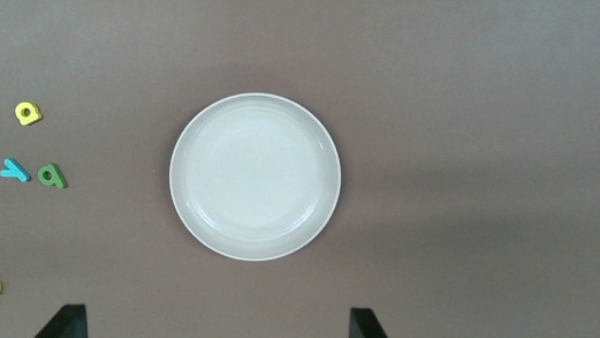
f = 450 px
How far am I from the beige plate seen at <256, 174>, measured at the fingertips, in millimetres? Something like 373 millimetres.
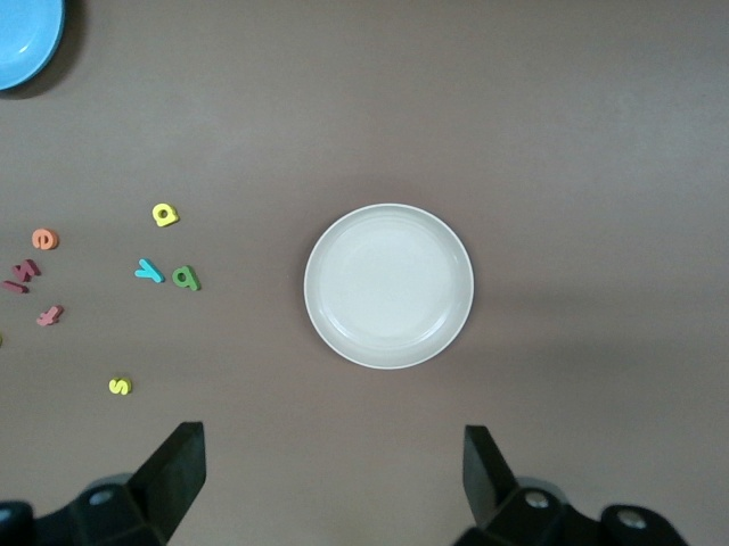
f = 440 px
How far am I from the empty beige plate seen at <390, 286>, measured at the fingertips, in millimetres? Something like 377 millimetres.
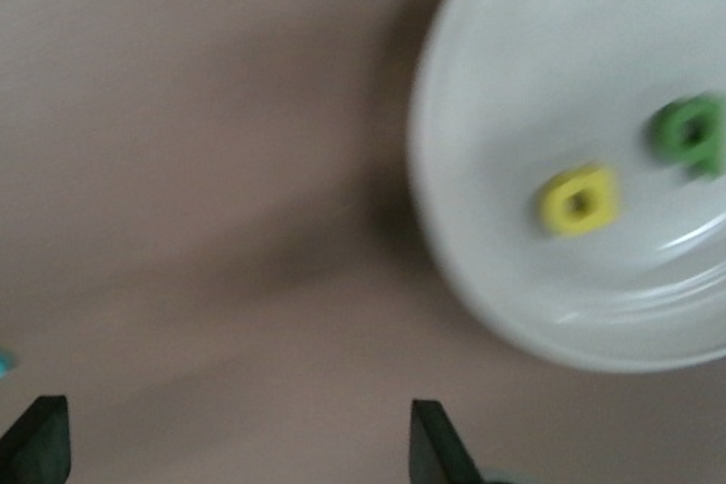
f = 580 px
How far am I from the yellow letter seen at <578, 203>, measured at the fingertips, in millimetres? Something like 151 millimetres.
